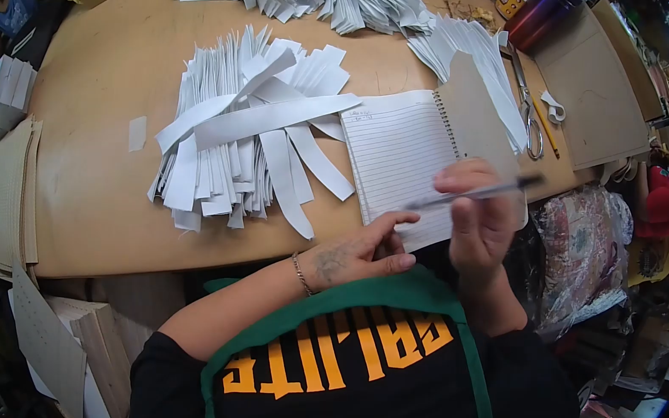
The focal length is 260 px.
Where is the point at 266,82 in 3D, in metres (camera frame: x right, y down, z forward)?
(-0.079, -0.150, 0.279)

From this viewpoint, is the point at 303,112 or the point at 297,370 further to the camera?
the point at 303,112

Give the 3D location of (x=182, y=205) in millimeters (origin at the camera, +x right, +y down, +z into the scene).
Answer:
(-148, -3, 226)

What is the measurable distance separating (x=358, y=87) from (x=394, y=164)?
0.117 meters

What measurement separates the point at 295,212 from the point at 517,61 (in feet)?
1.650

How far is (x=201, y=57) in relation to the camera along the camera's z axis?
10.61 inches

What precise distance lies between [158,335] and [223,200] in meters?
0.168

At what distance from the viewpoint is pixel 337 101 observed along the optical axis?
0.311m

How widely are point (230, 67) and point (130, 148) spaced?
0.197 meters

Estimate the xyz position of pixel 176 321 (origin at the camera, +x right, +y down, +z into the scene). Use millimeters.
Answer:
(-161, 120, 218)

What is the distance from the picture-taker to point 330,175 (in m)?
0.306

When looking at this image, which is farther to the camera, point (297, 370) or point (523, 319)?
point (523, 319)

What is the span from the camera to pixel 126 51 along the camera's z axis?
11.57 inches

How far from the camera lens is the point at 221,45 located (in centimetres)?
27.6

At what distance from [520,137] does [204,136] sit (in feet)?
1.347

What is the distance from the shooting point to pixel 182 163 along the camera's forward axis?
243mm

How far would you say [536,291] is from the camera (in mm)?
449

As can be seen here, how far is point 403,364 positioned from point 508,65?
51.9cm

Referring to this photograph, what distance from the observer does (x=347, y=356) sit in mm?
188

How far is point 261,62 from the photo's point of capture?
0.894 ft
